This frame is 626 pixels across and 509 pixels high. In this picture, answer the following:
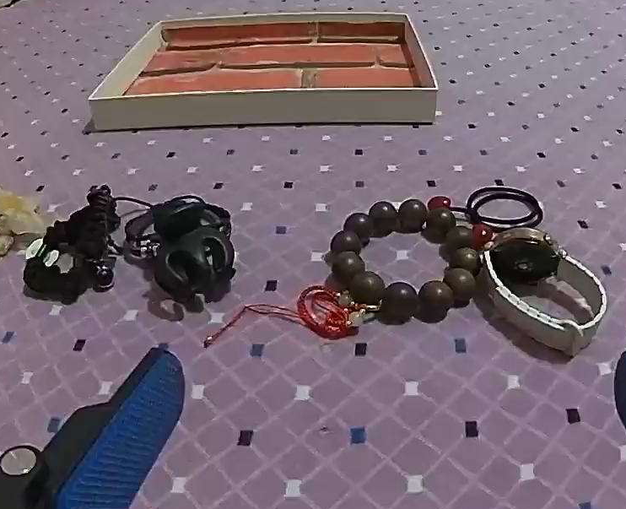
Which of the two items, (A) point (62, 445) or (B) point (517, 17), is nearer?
(A) point (62, 445)

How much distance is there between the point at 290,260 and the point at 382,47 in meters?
0.389

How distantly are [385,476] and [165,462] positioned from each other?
0.340 feet

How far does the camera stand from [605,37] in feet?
2.174

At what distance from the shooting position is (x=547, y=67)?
0.569 meters

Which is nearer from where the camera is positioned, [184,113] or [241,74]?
[184,113]

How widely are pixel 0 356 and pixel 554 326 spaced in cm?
31.8

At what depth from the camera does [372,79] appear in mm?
535

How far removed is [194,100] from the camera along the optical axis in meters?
0.452

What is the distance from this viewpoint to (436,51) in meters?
0.602

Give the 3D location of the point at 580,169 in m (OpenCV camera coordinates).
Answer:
(0.226, -0.071, 0.398)

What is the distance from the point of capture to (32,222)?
34.5cm

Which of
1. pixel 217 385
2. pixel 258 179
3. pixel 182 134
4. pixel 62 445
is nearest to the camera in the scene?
pixel 62 445

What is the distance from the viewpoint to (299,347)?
27.6 cm

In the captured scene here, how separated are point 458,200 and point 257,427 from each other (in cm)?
21.9

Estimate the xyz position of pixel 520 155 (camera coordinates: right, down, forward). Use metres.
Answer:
(0.176, -0.084, 0.417)

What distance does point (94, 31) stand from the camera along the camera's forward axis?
736mm

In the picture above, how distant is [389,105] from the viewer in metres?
0.450

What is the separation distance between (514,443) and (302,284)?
0.497 feet

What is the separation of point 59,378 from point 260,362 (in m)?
0.117

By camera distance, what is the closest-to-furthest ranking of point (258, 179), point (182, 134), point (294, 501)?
1. point (294, 501)
2. point (258, 179)
3. point (182, 134)

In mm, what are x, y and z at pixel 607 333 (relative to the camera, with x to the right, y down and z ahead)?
(166, 49, 264)

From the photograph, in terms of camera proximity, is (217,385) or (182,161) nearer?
(217,385)
